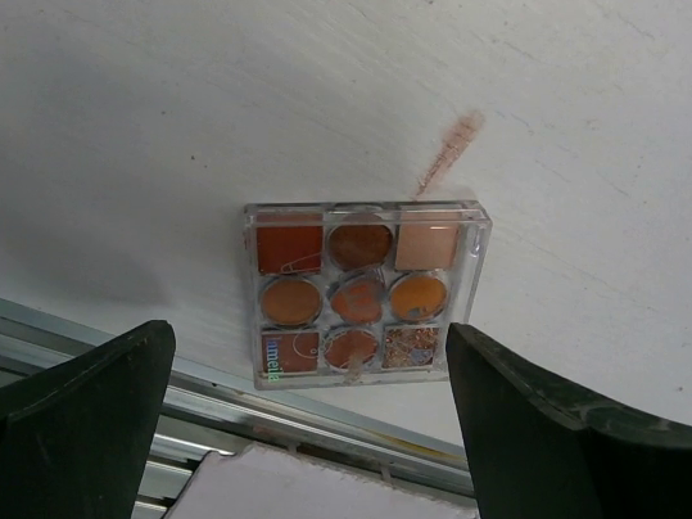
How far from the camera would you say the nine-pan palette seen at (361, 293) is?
Its depth is about 16.0 centimetres.
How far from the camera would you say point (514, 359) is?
Its depth is about 11.1 centimetres.
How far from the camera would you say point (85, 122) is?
Its depth is about 12.5 centimetres.
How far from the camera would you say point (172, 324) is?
Its depth is about 16.2 centimetres.
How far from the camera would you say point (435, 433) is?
Its depth is about 21.4 centimetres.
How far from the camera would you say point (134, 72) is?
Its depth is about 12.0 centimetres.
